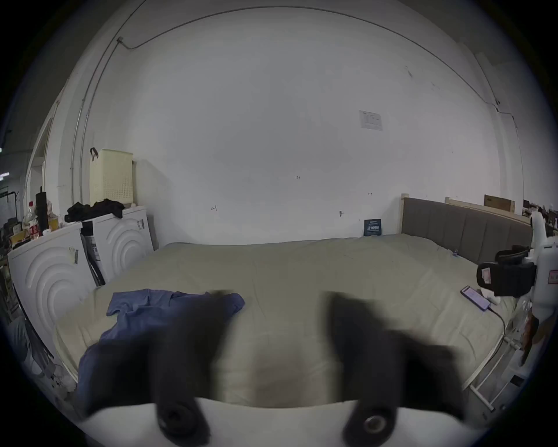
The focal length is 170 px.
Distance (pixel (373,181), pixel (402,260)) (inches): 28.5
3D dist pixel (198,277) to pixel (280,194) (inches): 31.1
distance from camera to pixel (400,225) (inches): 48.9
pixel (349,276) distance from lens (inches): 26.1
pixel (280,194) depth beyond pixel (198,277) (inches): 20.0
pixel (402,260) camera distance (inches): 28.3
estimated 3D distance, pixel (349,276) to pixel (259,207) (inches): 31.2
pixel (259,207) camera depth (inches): 47.7
